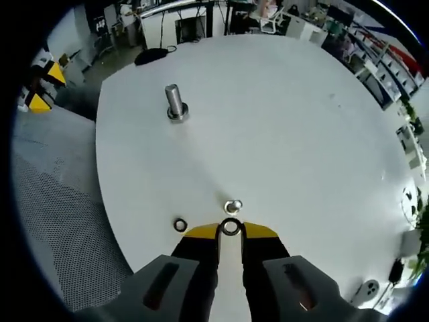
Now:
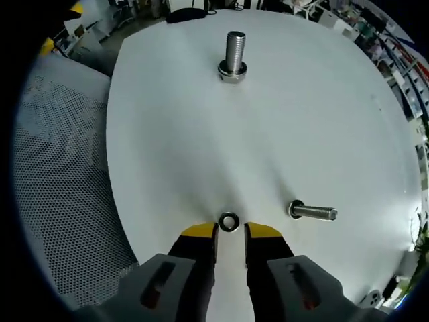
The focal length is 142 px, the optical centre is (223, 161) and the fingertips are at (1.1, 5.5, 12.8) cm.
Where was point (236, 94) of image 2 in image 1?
[183, 130]
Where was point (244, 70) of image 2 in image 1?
[186, 110]
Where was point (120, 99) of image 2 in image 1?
[106, 137]
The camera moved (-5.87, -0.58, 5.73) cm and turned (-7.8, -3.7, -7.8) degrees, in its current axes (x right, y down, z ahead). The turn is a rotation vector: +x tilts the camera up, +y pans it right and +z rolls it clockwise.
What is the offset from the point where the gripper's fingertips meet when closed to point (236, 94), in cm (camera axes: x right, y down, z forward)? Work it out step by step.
Match in image 1: (183, 130)
Lens distortion: too large to triangulate
Estimated depth ~ 15.6 cm
Right of the camera ~ 1.5 cm
Down from the camera ~ -8.1 cm
From the fingertips = (right, down, depth) - fingertips = (1.5, -8.1, 15.6) - (1.1, 5.5, 12.8) = (0.4, -13.6, 2.8) cm
Is that point where the fingertips would close? no
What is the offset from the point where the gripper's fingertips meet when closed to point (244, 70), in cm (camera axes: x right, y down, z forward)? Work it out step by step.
Match in image 1: (186, 110)
Lens distortion: too large to triangulate
Estimated depth ~ 14.8 cm
Right of the camera ~ 2.6 cm
Down from the camera ~ -11.2 cm
From the fingertips = (right, down, depth) - fingertips = (2.6, -11.2, 14.8) - (1.1, 5.5, 12.8) = (1.5, -16.7, 2.0) cm
Is that point where the fingertips would close? no
